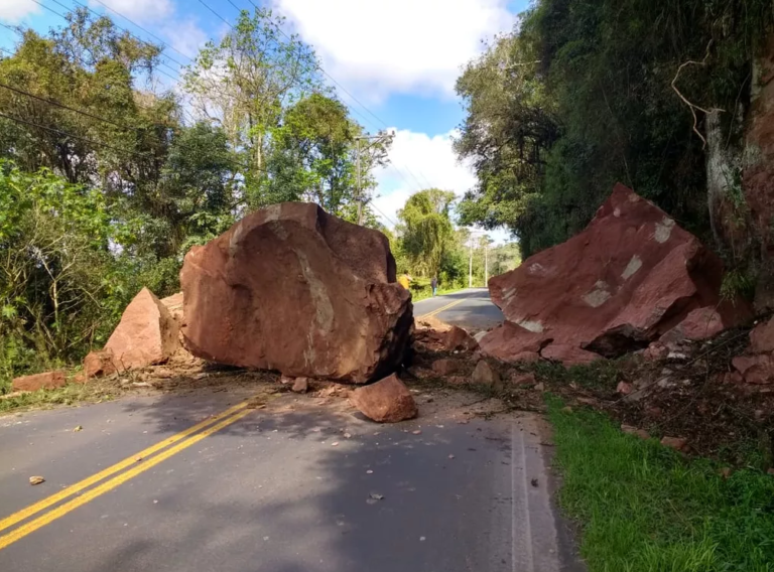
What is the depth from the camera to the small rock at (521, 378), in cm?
838.3
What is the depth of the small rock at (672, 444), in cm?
516.8
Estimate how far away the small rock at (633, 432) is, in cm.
566.0
